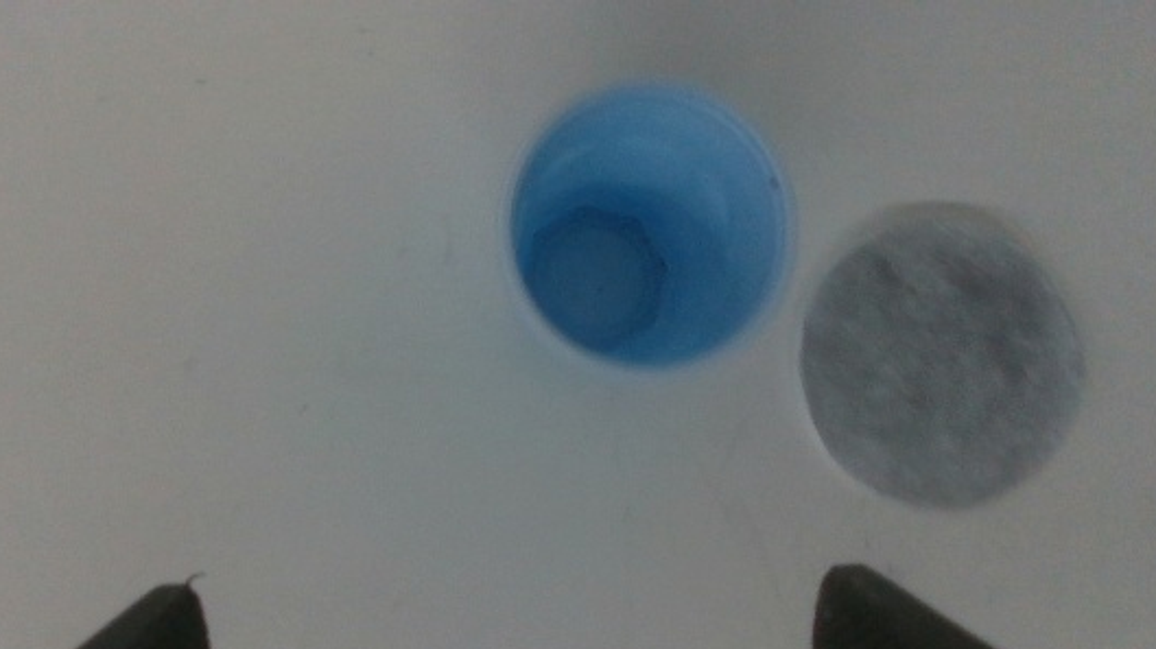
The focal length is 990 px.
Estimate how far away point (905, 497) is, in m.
0.308
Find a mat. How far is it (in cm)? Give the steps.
Location: (940, 355)
Opposite edges: (840, 260), (1037, 468)
Apparent size = sqrt((1037 - 840)^2 + (468 - 260)^2) = 286 px
Physical size ≈ 9.0 cm
Depth = focal length * physical size / apparent size = 990 * 9.0 / 286 = 31.2 cm
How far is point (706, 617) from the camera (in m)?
0.307
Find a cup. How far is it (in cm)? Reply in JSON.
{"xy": [650, 226], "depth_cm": 30.2}
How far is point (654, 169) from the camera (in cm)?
27.2
